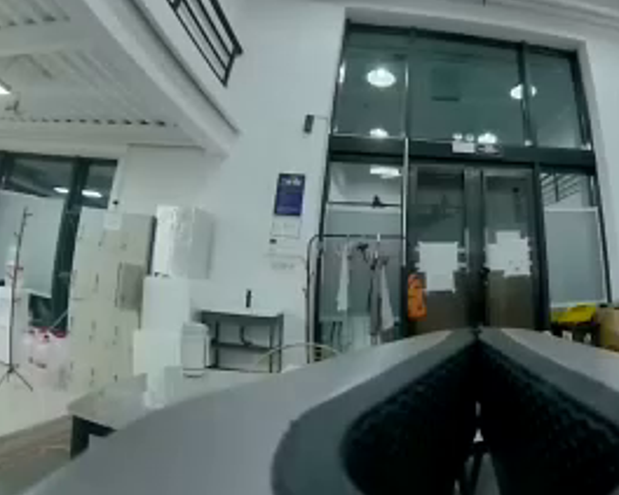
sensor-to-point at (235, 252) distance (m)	3.86
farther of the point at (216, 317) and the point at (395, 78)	point at (395, 78)
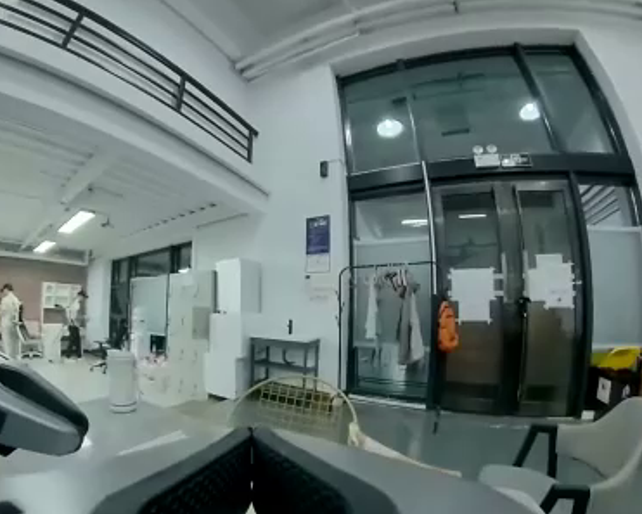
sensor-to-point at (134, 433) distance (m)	0.41
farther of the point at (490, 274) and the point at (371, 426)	point at (490, 274)
